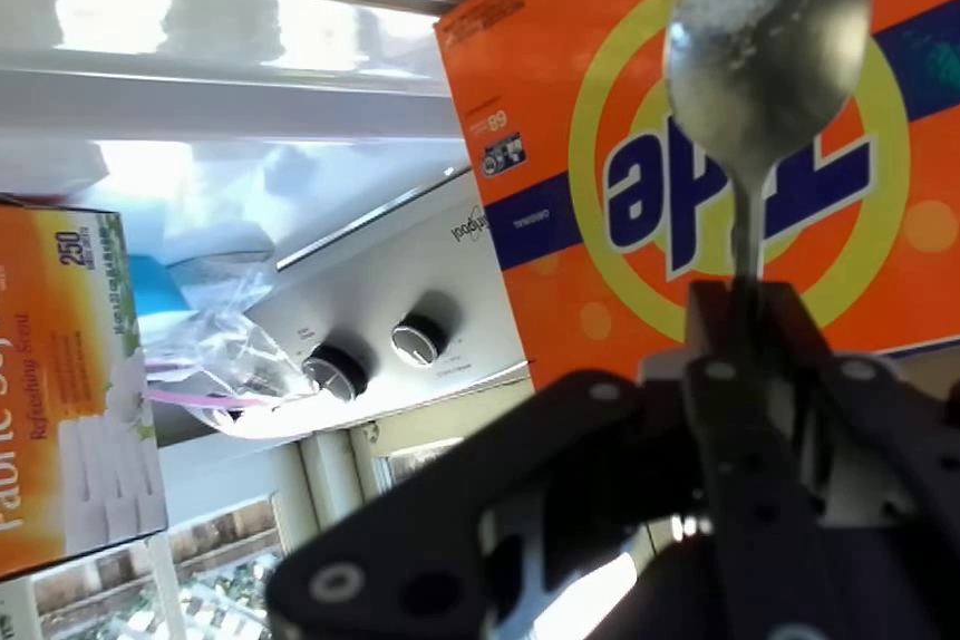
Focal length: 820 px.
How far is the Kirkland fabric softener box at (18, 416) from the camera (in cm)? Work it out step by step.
True span ≈ 18.4 cm
Endpoints: (18, 205), (18, 574)
Span in pixels = 574 − 205 = 369 px
Depth = focal length × true span ÷ span in pixels = 820 × 18.4 ÷ 369 = 40.9 cm
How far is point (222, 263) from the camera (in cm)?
70.8
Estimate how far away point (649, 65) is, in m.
0.30
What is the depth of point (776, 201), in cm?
27.4
